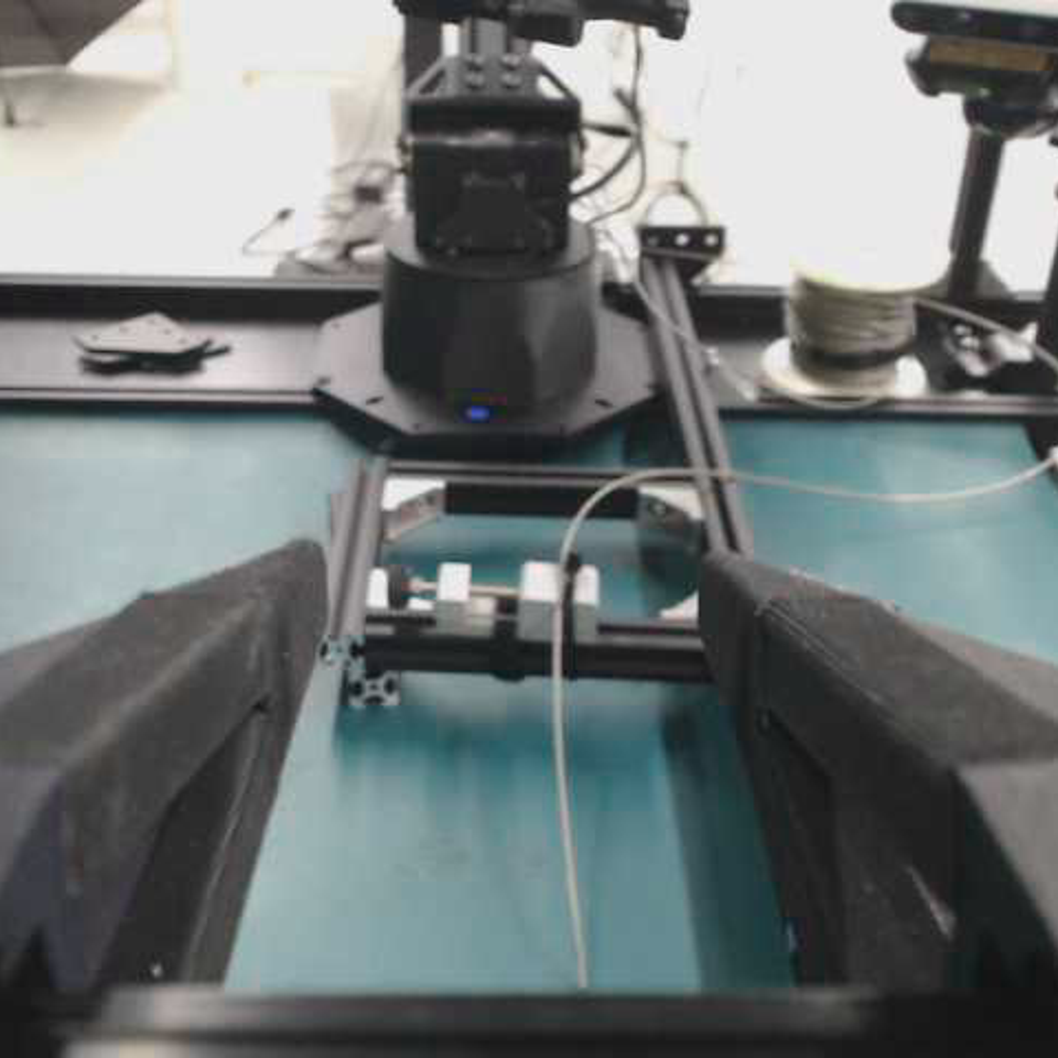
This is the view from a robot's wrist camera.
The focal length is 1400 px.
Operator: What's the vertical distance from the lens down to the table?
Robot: It's 37.8 centimetres up.
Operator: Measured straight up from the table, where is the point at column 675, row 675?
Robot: Its height is 1.9 centimetres.
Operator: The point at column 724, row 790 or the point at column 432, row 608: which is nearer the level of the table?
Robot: The point at column 724, row 790 is lower.
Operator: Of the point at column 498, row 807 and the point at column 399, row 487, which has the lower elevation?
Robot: The point at column 498, row 807 is lower.
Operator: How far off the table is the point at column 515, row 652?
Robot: It's 3.0 centimetres up.
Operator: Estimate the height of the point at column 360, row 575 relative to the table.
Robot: It's 3.9 centimetres up.
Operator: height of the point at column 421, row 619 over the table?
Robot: Its height is 3.7 centimetres.
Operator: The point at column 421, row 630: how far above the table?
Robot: Its height is 3.6 centimetres.
